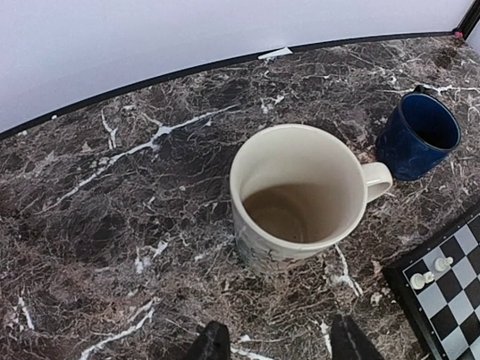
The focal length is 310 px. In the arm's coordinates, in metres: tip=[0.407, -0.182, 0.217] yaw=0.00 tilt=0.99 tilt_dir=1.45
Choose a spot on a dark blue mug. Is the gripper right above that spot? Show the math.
Dark blue mug: at (417, 119)
Where the gripper would land: (243, 338)
Offset right in the image ≈ 0.216 m
Offset up in the image ≈ 0.252 m
Image right, in the arm's axes = (cos(yaw), sin(yaw)) = (cos(0.00), sin(0.00)) = (1.000, 0.000)
Image up, in the arm's axes = (-sin(yaw), cos(yaw)) = (0.000, 1.000)
Move = offset right * image right + offset up * image up = 0.216 * (1.000, 0.000) + 0.252 * (0.000, 1.000) = (0.216, 0.252) m
Goal = tip + move = (0.407, -0.182) + (0.216, 0.252) = (0.623, 0.070) m
Distance to move = sqrt(0.216^2 + 0.252^2) = 0.332 m
Lined up (within 0.02 m)? 0.332 >= 0.02, so no
